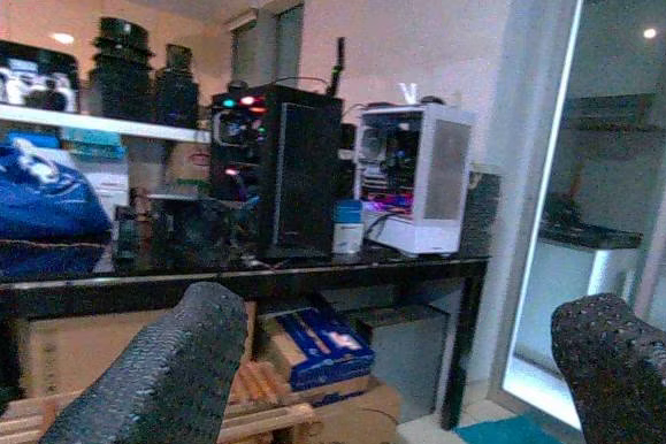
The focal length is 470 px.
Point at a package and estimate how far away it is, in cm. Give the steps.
Location: (311, 345)
Endpoints: (260, 357), (361, 338)
Span in pixels = √((361 - 260)² + (357 - 338)²) = 103 px
True span ≈ 26.7 cm
Depth = focal length × true span / span in pixels = 470 × 26.7 / 103 = 121.8 cm
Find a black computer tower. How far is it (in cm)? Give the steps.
Location: (274, 132)
Endpoints: (269, 257), (278, 86)
Span in pixels = √((278 - 269)² + (257 - 86)²) = 171 px
True span ≈ 37.4 cm
Depth = focal length × true span / span in pixels = 470 × 37.4 / 171 = 102.8 cm
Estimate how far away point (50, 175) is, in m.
1.140
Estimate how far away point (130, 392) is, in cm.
5.9
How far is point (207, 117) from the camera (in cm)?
129.4
